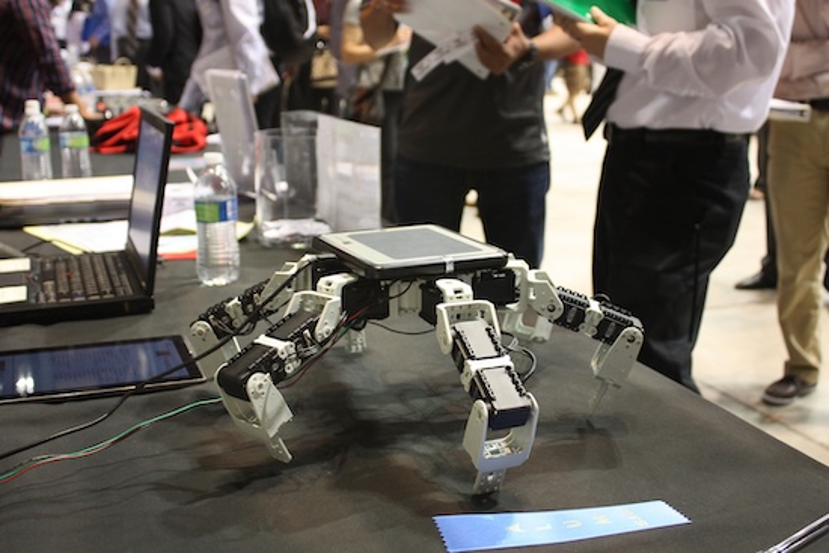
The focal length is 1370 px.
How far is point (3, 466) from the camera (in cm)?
148.2
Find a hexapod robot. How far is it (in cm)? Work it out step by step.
Position in the image: (425, 293)
Edges: (190, 329), (642, 338)
Span in the image = √((642 − 190)² + (338 − 329)²) = 452 px
True span ≈ 49.4 cm
Depth = focal length × true span ÷ span in the image = 1370 × 49.4 ÷ 452 = 149.7 cm
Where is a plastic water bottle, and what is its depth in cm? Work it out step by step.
Position in the image: (216, 223)
Edges: (214, 152), (219, 285)
Span in the image = √((219 − 214)² + (285 − 152)²) = 133 px
True span ≈ 19.9 cm
Depth = focal length × true span ÷ span in the image = 1370 × 19.9 ÷ 133 = 205.0 cm
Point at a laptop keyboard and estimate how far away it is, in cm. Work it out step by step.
Position in the image: (79, 279)
Edges: (29, 282), (125, 274)
Span in the image = √((125 − 29)² + (282 − 274)²) = 96 px
True span ≈ 14.0 cm
Depth = focal length × true span ÷ span in the image = 1370 × 14.0 ÷ 96 = 199.8 cm
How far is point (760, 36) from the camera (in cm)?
207.2
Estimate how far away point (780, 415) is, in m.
3.030
